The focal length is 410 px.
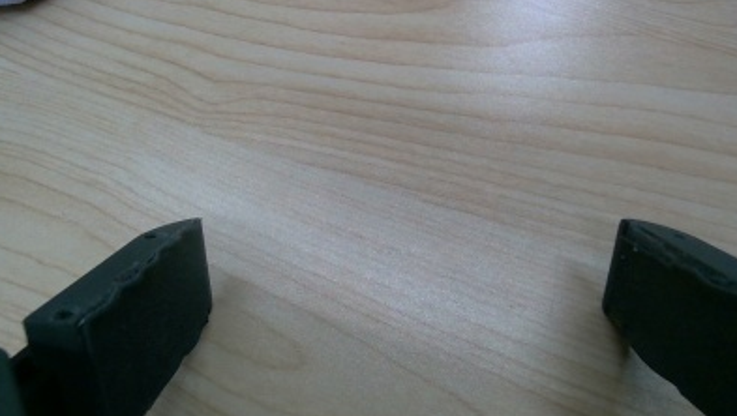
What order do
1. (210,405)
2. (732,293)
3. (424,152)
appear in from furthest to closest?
(424,152)
(210,405)
(732,293)

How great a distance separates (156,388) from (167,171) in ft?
0.211

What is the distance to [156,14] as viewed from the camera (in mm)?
143

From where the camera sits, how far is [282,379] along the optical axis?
90mm

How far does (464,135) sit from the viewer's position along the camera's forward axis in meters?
0.119

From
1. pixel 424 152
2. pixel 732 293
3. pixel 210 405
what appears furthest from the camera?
pixel 424 152

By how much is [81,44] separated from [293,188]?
0.095m

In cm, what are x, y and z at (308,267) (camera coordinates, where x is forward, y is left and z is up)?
(10.1, 1.5, -1.5)

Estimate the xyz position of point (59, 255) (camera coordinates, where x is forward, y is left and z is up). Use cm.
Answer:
(10.3, 7.8, -1.2)

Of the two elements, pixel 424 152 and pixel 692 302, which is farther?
pixel 424 152

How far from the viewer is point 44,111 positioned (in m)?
0.124

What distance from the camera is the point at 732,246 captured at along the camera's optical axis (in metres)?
0.103

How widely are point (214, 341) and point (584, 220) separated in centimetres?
9.7

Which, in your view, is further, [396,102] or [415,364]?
[396,102]

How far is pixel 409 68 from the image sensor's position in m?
0.131

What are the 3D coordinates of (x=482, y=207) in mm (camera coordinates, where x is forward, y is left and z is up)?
(108, -30, 0)

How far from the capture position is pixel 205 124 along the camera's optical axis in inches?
4.78

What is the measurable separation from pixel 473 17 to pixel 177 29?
10.3cm

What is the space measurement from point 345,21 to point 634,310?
12.1cm

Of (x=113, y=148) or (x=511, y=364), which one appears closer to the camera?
(x=511, y=364)

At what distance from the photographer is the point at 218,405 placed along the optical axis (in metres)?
0.088

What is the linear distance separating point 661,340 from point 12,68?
7.53 inches

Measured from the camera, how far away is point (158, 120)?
0.402 feet
